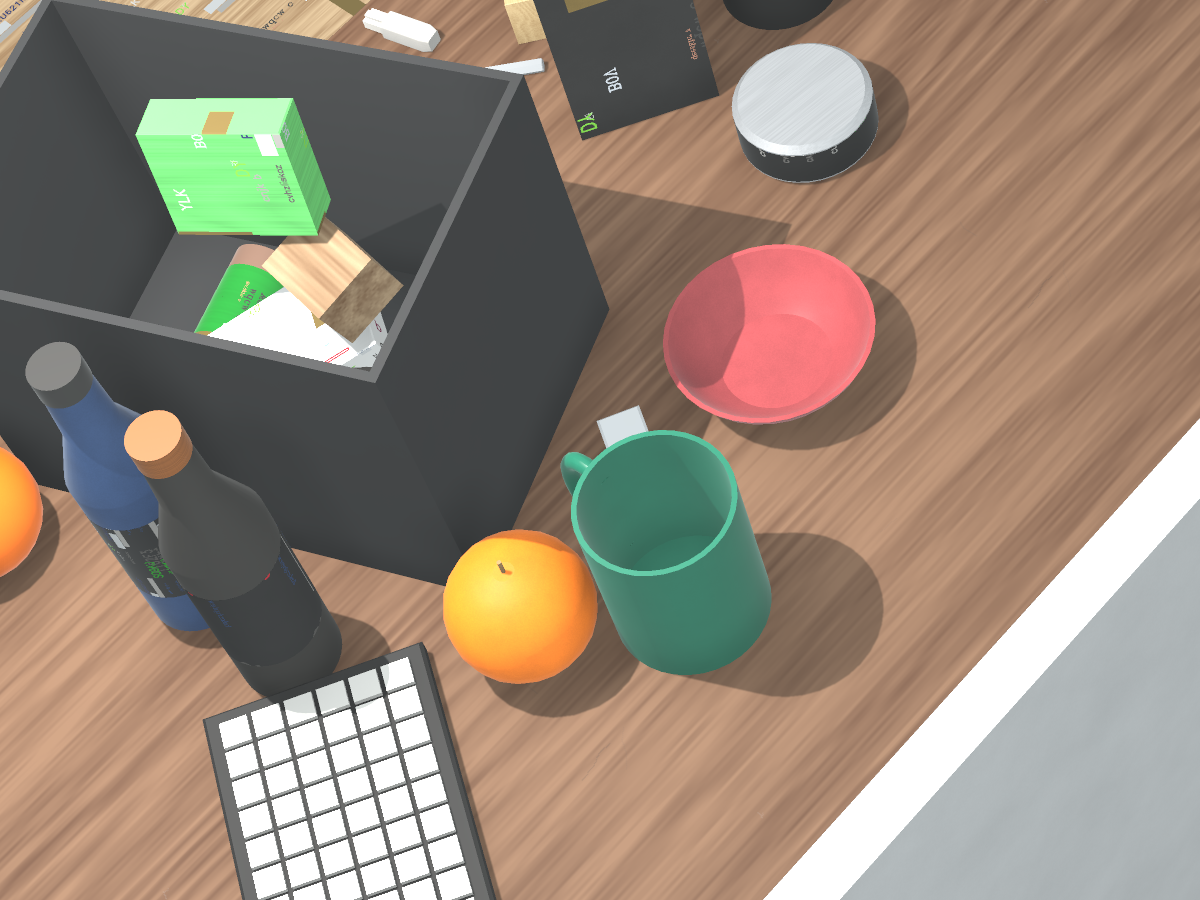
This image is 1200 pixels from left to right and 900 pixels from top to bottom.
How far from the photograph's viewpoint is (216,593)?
4.917 ft

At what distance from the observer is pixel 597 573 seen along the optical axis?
4.897 feet

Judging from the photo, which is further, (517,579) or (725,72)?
(725,72)

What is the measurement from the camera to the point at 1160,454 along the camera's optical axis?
1.564 metres

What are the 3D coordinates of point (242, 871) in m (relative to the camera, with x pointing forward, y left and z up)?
(1.532, 0.191, -0.226)

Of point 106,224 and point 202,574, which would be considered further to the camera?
point 106,224

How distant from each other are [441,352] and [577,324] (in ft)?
0.586

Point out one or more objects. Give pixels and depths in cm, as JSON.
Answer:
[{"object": "block", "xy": [333, 279], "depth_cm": 156.6}, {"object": "bottle", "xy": [234, 562], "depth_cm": 148.3}]

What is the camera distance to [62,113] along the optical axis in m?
1.651

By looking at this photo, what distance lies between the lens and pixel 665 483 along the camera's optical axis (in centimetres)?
154.8

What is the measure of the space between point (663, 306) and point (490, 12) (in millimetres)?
271

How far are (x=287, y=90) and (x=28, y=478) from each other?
0.898 feet

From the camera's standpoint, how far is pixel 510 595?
1515mm

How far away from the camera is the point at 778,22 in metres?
1.776

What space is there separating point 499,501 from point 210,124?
26.5 cm

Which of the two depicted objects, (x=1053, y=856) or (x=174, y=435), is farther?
(x=174, y=435)

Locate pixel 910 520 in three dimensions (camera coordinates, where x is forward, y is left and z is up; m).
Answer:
(1.575, -0.171, -0.039)

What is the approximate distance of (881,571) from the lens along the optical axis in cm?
156.2
